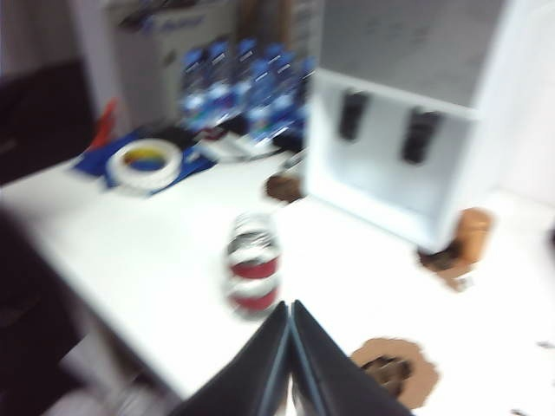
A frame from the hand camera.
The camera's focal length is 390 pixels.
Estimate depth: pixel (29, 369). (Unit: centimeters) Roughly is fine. 120
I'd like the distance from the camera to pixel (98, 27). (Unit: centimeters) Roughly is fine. 206
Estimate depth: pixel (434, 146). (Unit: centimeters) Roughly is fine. 53
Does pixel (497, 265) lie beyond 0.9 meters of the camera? No
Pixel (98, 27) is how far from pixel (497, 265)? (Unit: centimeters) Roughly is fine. 220
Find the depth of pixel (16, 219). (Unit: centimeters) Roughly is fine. 65
